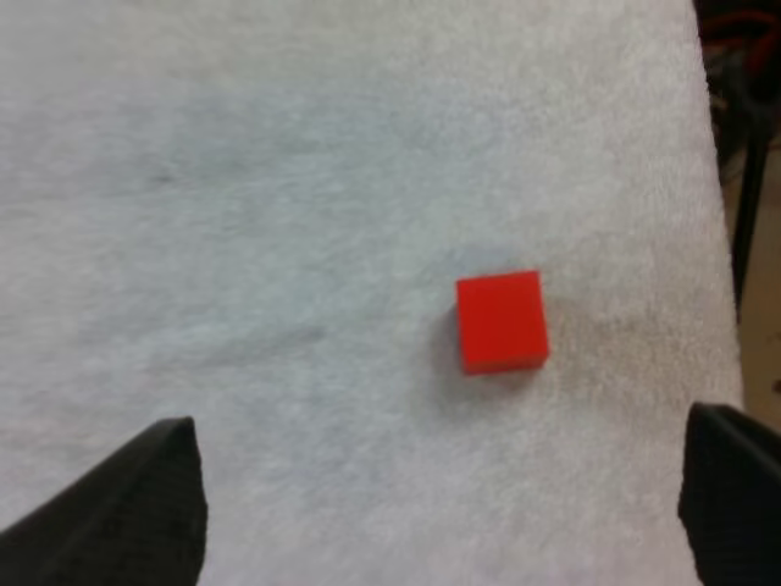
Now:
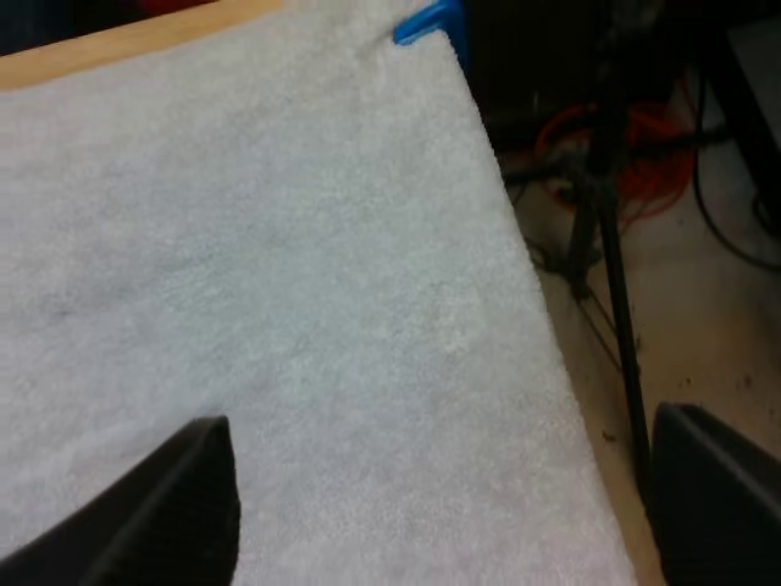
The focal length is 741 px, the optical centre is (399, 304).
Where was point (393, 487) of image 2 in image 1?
[510, 467]
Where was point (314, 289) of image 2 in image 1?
[455, 210]
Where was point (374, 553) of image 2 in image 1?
[475, 537]
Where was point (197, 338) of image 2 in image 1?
[310, 242]
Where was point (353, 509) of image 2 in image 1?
[459, 482]
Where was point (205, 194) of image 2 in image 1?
[344, 64]
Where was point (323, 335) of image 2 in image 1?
[458, 268]
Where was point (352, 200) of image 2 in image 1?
[520, 106]
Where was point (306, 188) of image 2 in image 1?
[467, 80]
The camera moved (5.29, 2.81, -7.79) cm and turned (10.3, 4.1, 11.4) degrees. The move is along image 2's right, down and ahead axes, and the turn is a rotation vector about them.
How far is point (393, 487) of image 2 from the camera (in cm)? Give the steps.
Same point in image 1: (510, 467)
Lens distortion: small
Corrected for the turn = (510, 467) rotated by (-10.3, -4.1, -11.4) degrees = (506, 589)
Parallax in x = 506 - 393 = 113 px
Pixels from centre = 506 - 399 = 107 px
Depth = (focal length * move right - pixels from centre * move ahead) / parallax = (741 * 5.29 - 107 * (-7.79)) / 113 = (3919.89 - (-833.53)) / 113 = 4753.42 / 113 = 42.1 cm
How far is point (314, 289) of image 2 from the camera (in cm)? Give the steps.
Same point in image 1: (455, 210)
Lens distortion: small
Corrected for the turn = (455, 210) rotated by (-10.3, -4.1, -11.4) degrees = (396, 339)
Parallax in x = 396 - 314 = 82 px
Pixels from centre = 396 - 399 = -3 px
Depth = (focal length * move right - pixels from centre * move ahead) / parallax = (741 * 5.29 - (-3) * (-7.79)) / 82 = (3919.89 - 23.37) / 82 = 3896.52 / 82 = 47.5 cm
